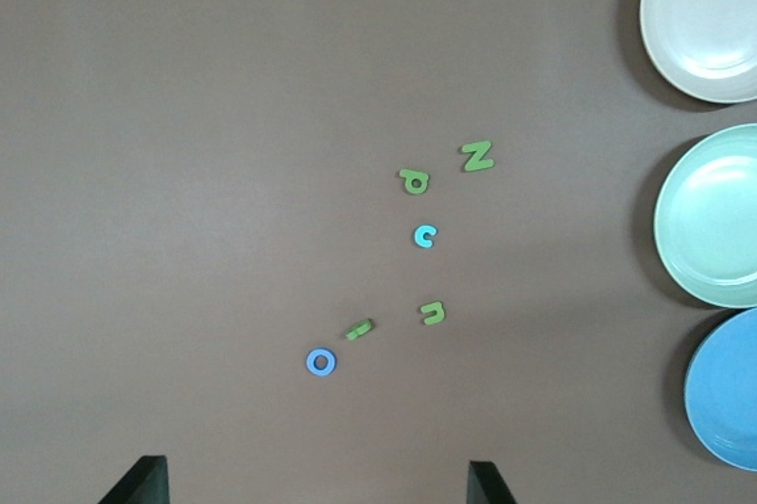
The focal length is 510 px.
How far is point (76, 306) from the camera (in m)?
0.605
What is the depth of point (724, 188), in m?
0.563
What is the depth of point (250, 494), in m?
0.630
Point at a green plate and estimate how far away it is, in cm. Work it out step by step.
Pixel: (710, 218)
Edges: (711, 137), (711, 302)
Size in pixels = 302 - 137 = 165 px
Physical size: about 18.2 cm
Distance = focal length * physical size / size in pixels = 510 * 18.2 / 165 = 56.3 cm
